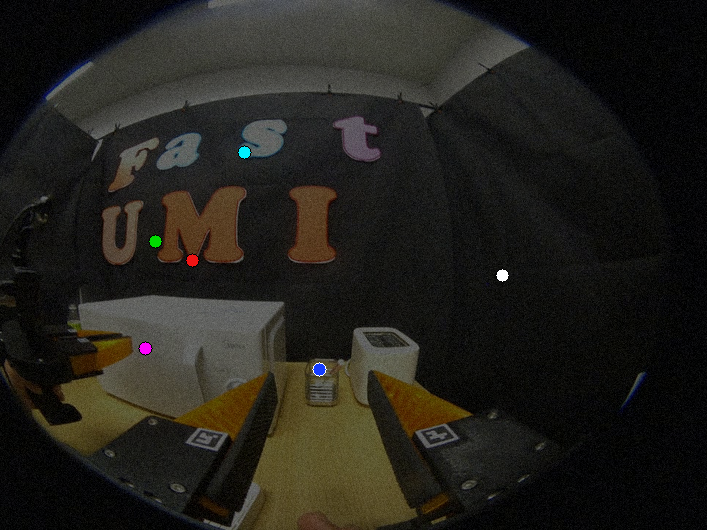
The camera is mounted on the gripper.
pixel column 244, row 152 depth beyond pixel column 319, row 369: 23.0cm.
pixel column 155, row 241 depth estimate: 62.4cm.
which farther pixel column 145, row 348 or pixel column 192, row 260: Pixel column 192, row 260.
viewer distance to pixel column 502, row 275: 61.9cm.
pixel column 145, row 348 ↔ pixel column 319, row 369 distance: 36.7cm.
